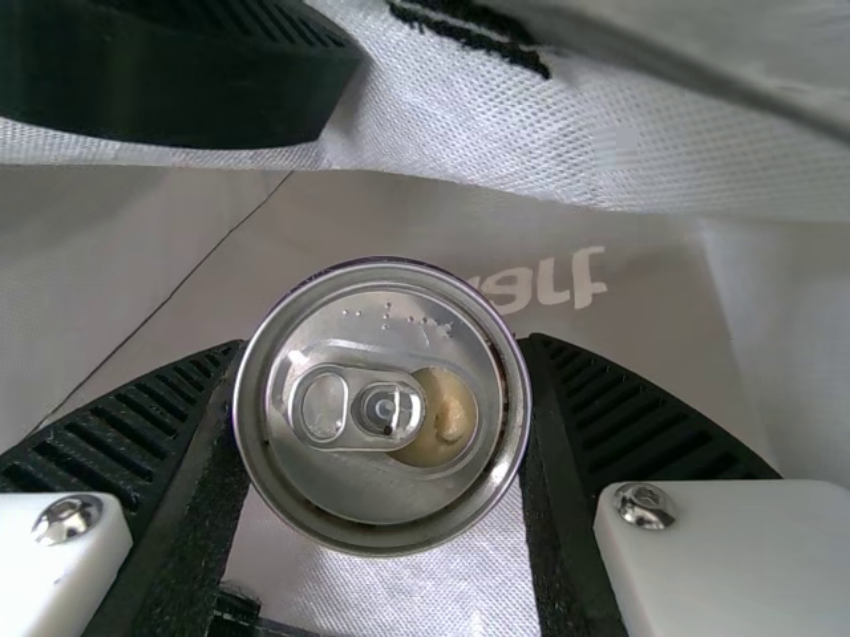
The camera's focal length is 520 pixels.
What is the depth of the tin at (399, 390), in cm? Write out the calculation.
True size ≈ 5.5 cm
Endpoints: (277, 513), (488, 302)
Size in the image = √((488 - 277)² + (513 - 302)²) = 298 px
Distance = focal length × true size / size in the image = 520 × 5.5 / 298 = 9.6 cm
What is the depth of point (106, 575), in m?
0.06
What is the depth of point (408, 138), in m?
0.11
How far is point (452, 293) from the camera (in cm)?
10.0
